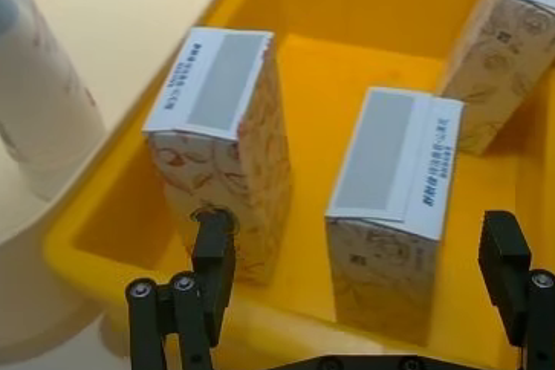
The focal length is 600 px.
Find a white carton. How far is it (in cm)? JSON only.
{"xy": [386, 214], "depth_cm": 17.9}
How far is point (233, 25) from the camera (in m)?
0.315
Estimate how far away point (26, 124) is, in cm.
27.0
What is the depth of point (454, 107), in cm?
21.1
